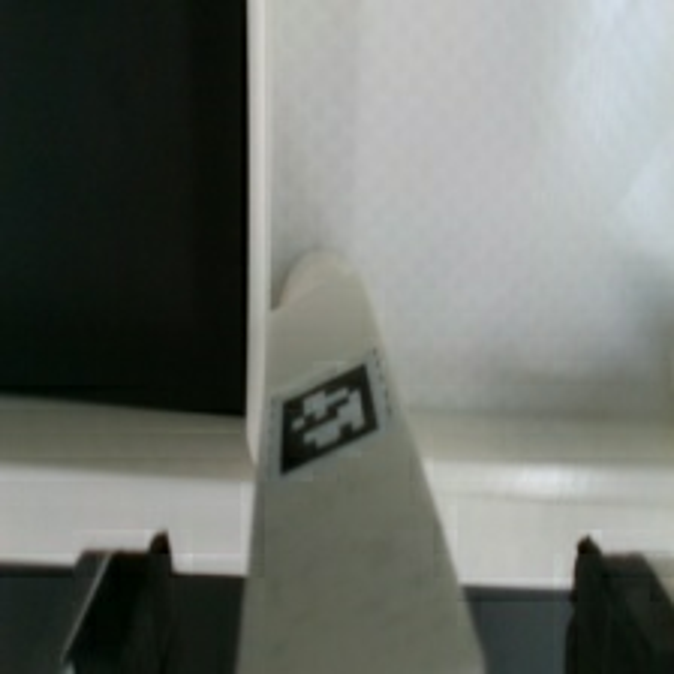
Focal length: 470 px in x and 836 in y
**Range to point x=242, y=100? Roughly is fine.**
It's roughly 166 millimetres from the lens.

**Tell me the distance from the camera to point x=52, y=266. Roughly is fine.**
170 millimetres from the camera.

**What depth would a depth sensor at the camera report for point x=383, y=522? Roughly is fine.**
Its depth is about 83 millimetres.

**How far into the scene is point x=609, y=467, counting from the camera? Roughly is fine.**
About 177 millimetres.

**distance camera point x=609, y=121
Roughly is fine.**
That's 177 millimetres.

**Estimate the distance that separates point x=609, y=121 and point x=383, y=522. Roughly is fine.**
It's about 146 millimetres.

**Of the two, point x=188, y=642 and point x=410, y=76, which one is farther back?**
Point x=188, y=642 is the farther one.

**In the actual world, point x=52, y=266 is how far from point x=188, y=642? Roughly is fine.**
It's about 100 millimetres.

